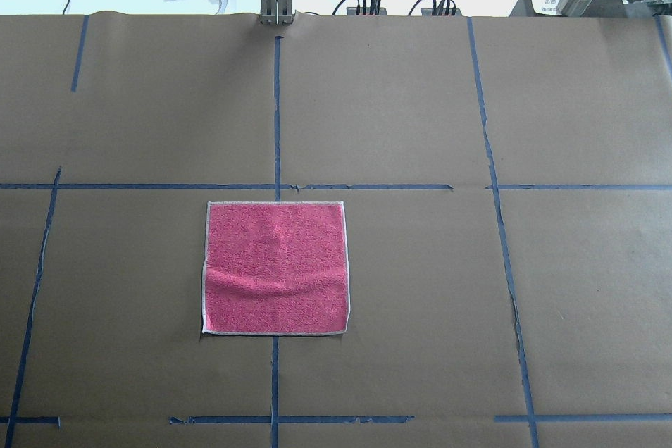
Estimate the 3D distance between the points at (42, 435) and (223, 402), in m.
0.274
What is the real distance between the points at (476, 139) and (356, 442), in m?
0.593
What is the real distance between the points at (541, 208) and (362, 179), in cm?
32.5
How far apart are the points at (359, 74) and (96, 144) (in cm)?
53.1
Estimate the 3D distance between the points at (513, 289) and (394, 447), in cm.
33.2
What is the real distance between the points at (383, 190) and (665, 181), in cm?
51.8
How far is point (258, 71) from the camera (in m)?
0.986
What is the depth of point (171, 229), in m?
0.866
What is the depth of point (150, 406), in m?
0.762
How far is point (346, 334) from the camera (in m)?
0.800
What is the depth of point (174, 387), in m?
0.770
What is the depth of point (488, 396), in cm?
77.0
